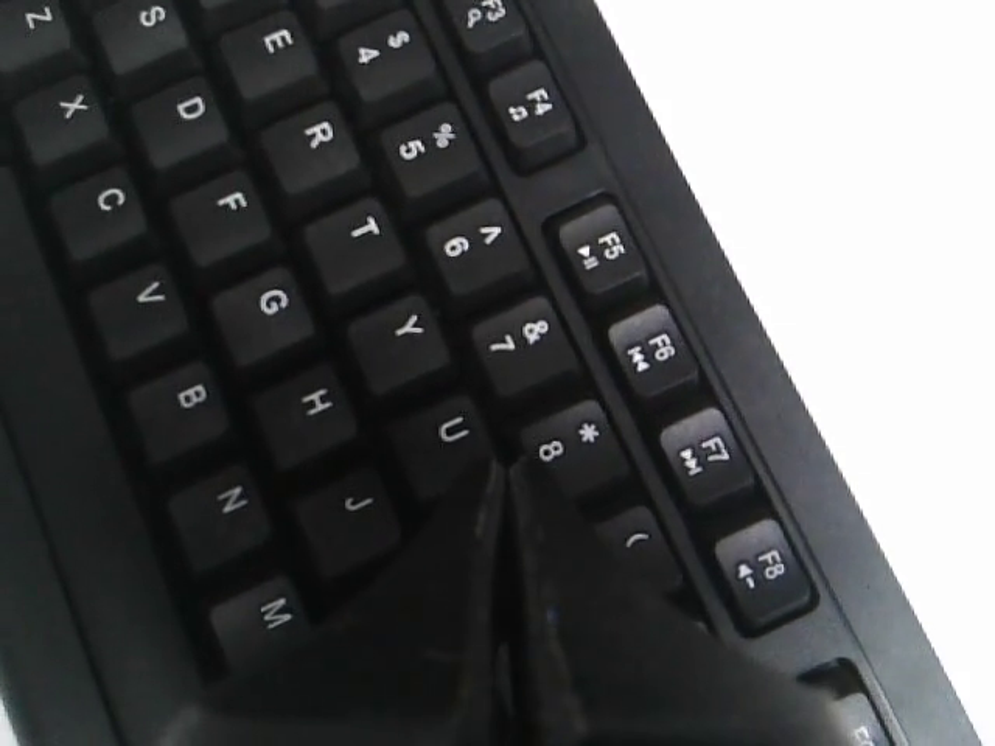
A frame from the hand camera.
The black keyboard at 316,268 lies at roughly 13.2 centimeters from the camera.
